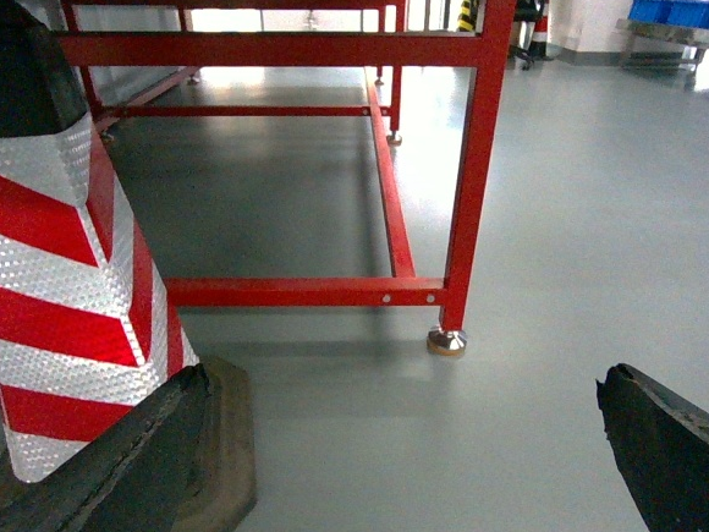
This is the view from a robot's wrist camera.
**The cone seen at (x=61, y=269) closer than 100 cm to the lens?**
yes

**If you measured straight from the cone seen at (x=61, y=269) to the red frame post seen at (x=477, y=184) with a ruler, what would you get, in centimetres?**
58.7 cm

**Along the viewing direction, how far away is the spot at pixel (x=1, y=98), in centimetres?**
43.8 cm

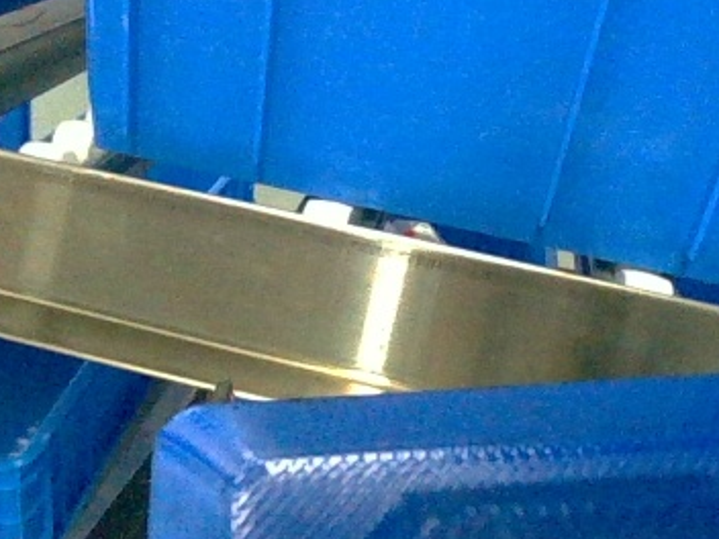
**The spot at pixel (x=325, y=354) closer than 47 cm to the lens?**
yes

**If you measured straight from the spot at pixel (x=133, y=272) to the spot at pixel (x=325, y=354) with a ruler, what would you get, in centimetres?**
8.9 cm

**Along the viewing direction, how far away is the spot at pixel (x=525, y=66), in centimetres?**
33.8 cm

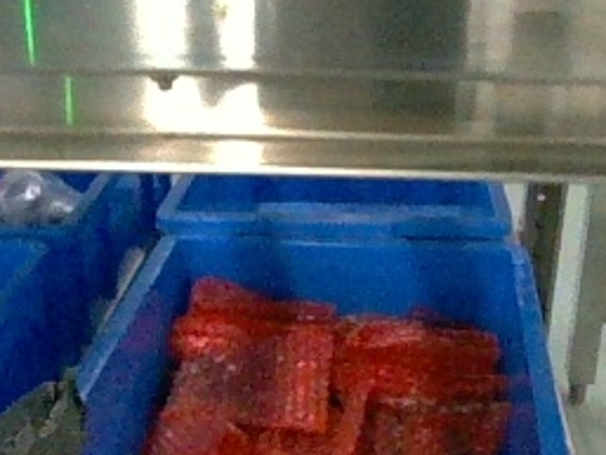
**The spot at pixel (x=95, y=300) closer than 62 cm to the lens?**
no

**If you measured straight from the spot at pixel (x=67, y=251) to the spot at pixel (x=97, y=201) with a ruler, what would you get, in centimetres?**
8.2 cm

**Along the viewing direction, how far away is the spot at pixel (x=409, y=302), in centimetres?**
91.8 cm

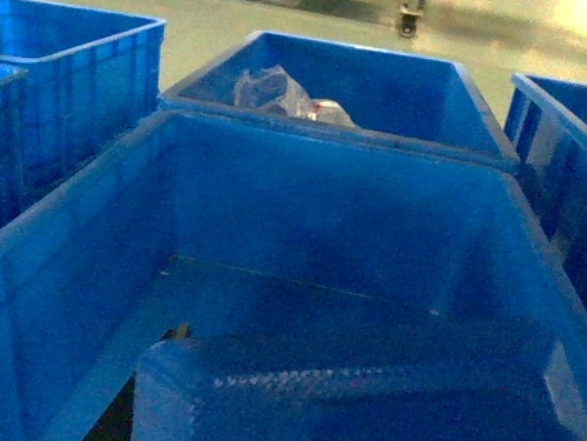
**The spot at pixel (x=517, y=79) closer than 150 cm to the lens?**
yes

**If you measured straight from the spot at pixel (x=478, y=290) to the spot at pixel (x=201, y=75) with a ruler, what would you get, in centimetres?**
38.8 cm

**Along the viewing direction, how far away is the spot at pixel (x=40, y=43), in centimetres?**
98.6 cm

